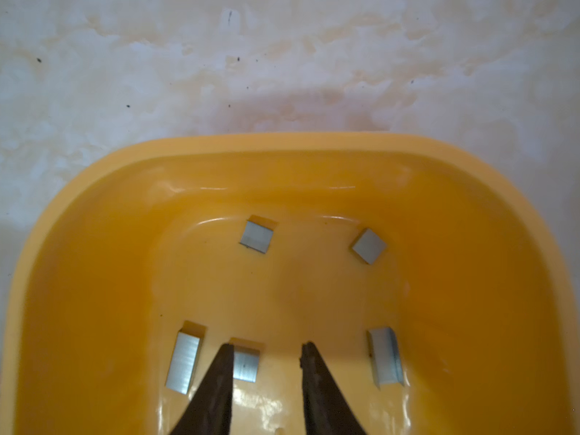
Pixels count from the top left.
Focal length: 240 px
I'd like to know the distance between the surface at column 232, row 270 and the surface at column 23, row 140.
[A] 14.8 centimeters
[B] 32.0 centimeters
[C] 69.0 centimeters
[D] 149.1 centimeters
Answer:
A
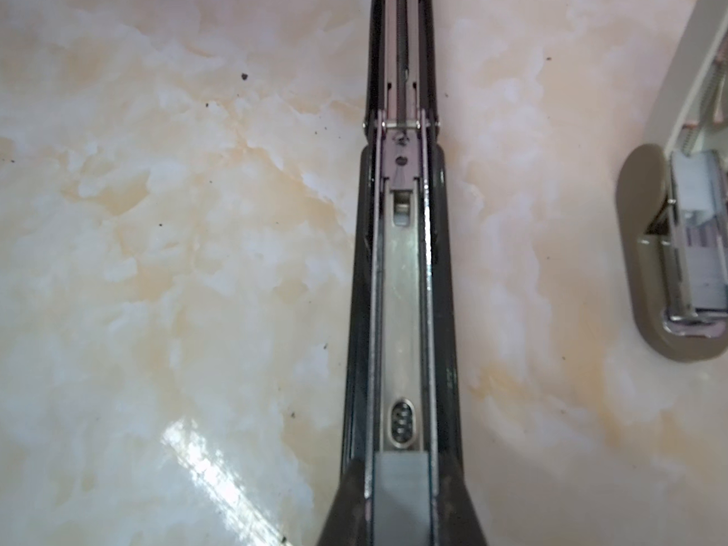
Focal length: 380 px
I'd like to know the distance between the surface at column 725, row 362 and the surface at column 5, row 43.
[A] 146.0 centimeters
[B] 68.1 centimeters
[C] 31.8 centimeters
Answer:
C
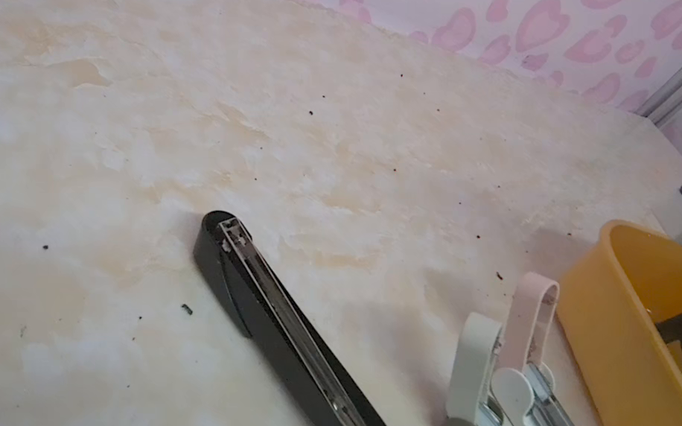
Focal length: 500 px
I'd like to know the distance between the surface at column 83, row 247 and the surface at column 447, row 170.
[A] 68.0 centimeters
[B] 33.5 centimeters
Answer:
B
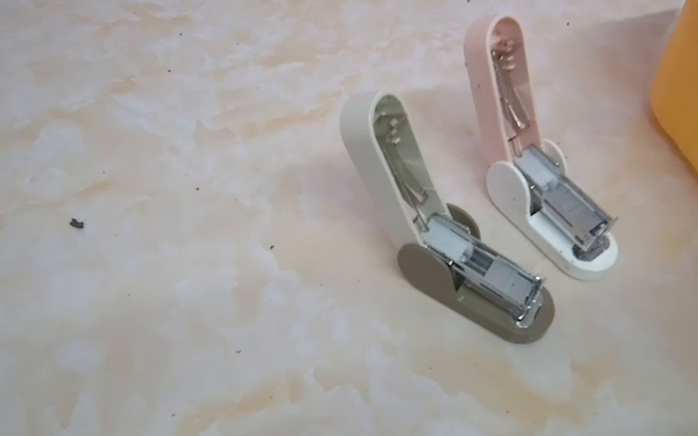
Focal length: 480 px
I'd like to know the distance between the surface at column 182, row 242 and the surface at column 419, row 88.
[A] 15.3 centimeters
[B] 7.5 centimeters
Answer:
A
